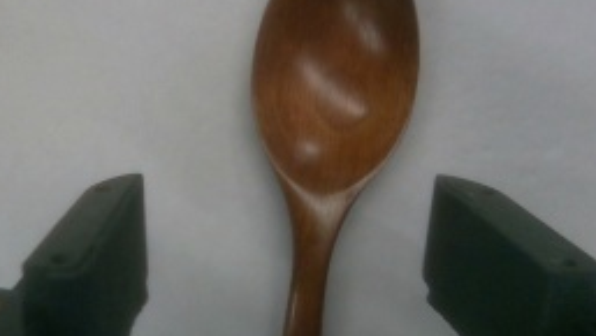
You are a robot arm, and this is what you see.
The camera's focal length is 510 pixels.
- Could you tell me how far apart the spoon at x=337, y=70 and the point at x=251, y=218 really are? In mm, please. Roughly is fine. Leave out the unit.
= 45
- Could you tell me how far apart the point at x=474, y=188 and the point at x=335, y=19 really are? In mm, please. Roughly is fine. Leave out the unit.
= 55
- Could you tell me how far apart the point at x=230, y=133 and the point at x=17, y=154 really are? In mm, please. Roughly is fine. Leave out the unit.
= 63
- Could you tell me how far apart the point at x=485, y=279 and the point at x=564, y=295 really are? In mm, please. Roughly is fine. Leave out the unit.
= 14
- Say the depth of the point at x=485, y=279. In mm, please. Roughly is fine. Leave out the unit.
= 83
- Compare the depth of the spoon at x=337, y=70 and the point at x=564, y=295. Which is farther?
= spoon at x=337, y=70
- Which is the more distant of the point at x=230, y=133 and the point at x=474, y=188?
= point at x=230, y=133
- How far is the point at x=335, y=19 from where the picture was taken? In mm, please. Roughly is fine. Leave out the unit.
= 125
